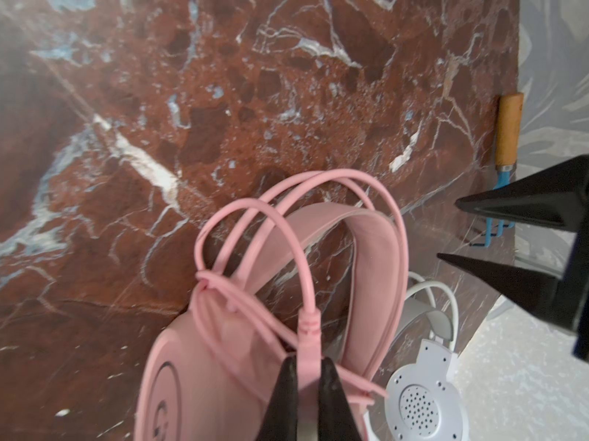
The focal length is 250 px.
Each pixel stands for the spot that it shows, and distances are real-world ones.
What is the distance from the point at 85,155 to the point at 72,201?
2.2 centimetres

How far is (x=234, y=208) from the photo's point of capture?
0.152 m

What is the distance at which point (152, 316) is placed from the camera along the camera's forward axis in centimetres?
15.8

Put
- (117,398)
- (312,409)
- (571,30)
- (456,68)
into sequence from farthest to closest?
(571,30) > (456,68) > (117,398) > (312,409)

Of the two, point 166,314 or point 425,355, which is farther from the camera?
point 425,355

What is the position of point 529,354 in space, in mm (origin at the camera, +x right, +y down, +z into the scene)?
(464, 247, 473)

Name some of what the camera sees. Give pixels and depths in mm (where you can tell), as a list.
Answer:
- pink headphones (193, 374)
- small wood-handled rake (509, 129): 298 mm

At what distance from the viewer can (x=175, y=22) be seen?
12.4 cm

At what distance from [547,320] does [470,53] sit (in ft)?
0.815

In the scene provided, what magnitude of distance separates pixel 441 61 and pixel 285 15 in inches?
6.47

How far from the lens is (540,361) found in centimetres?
45.9

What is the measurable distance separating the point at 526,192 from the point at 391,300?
115mm

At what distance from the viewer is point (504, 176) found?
325mm

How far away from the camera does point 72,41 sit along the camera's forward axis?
108 mm

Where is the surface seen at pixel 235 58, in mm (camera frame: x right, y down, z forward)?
(-33, -85, 141)

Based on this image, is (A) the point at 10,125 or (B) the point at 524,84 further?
(B) the point at 524,84

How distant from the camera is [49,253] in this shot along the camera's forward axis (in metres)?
0.124

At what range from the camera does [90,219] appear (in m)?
0.128
